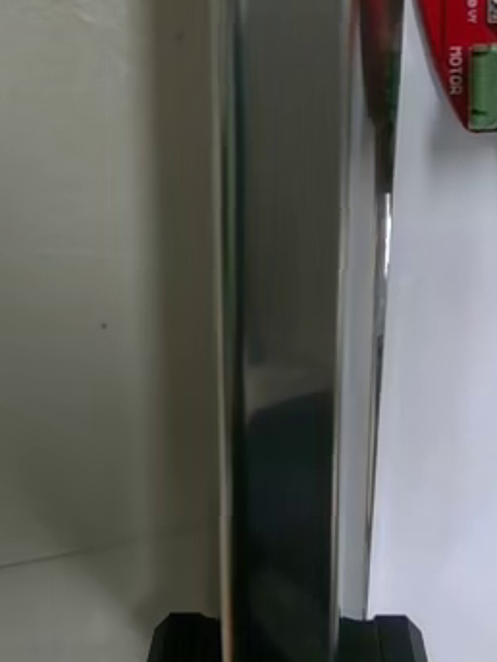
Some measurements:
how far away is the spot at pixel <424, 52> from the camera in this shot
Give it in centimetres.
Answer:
It's roughly 9.5 cm from the lens.
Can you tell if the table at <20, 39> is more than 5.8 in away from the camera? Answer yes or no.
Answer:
no
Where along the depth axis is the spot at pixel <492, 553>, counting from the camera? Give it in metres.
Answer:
0.123 m, roughly.
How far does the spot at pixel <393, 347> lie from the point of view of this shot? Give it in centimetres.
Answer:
Depth: 10.7 cm.
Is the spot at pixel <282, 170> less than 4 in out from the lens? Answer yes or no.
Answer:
yes
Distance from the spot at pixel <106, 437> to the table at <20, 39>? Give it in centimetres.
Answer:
~5.1 cm
